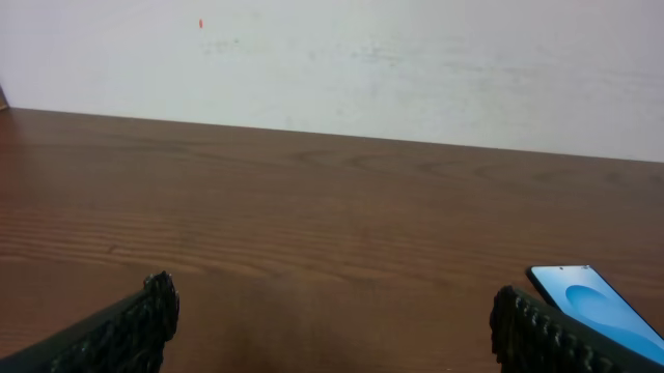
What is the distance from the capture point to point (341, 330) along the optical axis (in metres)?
0.28

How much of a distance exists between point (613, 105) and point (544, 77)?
147 millimetres

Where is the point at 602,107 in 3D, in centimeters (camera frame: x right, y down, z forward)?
(47.4, -14.2, 59.0)

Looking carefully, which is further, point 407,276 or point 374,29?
point 374,29

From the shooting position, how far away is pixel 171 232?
0.35 meters

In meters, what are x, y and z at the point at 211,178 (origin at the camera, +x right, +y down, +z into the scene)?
(-0.166, -0.012, 0.453)

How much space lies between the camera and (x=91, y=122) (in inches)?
22.52

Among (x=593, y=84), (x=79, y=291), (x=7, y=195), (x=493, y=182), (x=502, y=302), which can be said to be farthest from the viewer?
(x=593, y=84)

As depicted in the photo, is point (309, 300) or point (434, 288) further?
point (434, 288)

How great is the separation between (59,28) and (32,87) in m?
0.12

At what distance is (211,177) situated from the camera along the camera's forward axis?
0.46 m

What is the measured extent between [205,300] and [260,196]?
16.6 cm

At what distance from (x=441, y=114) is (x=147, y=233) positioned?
0.49 metres

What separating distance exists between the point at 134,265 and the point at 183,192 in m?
0.13

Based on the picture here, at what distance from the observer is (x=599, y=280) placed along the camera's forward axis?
33.7 cm

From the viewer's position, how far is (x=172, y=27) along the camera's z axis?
20.57 inches

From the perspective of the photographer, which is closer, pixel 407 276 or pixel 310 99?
pixel 407 276

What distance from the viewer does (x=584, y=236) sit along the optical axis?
0.41 m

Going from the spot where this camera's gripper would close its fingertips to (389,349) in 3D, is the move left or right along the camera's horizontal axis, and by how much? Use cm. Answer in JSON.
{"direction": "right", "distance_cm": 4.4}

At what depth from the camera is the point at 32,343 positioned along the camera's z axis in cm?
24.0

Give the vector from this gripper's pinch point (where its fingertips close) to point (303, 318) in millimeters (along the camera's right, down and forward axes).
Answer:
(-25, 76, 185)

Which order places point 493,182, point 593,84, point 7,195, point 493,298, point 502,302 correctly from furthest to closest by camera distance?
point 593,84 → point 493,182 → point 7,195 → point 493,298 → point 502,302

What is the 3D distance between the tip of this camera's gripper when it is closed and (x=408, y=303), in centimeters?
23.1

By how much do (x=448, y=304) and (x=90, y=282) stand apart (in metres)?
0.32

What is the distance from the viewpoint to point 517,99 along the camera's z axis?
1.909 feet

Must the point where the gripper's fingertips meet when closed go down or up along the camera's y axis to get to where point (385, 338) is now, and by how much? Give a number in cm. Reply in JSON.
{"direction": "down", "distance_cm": 8.8}

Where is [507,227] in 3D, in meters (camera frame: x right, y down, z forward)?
(0.216, 0.050, 0.418)
